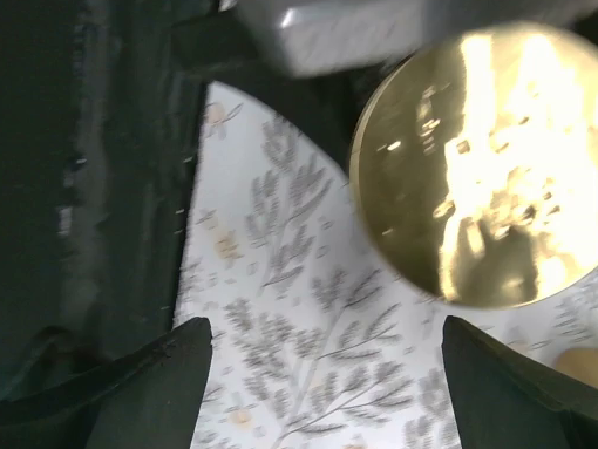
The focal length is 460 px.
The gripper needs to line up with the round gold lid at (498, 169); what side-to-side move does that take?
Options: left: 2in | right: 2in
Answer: right: 2in
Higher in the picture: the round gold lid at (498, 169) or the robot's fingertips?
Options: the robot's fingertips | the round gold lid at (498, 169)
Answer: the round gold lid at (498, 169)
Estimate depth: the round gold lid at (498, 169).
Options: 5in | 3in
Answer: 5in
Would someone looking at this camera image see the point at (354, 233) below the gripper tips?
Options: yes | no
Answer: no
